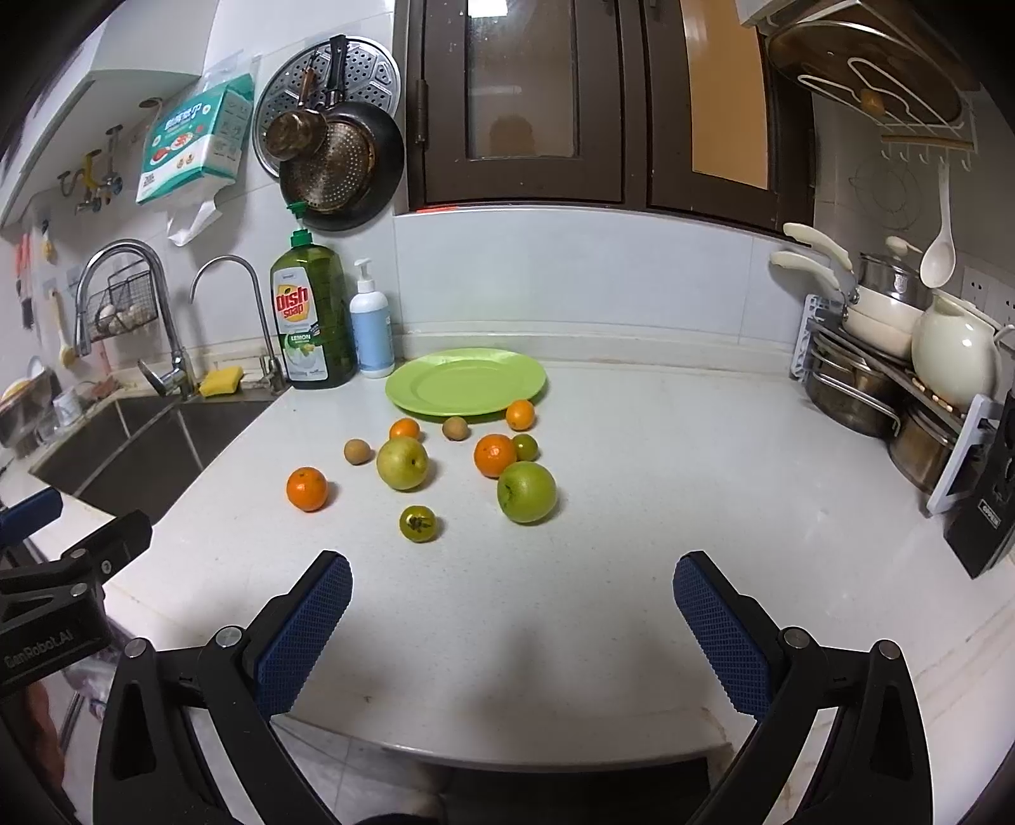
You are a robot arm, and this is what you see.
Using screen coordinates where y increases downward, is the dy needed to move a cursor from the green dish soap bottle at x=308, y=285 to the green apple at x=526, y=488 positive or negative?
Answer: positive
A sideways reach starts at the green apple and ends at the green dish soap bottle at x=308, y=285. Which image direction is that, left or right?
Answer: left
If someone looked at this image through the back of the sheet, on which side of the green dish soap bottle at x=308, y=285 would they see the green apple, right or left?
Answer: left
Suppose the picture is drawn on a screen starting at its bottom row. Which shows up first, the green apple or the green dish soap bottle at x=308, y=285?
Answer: the green apple
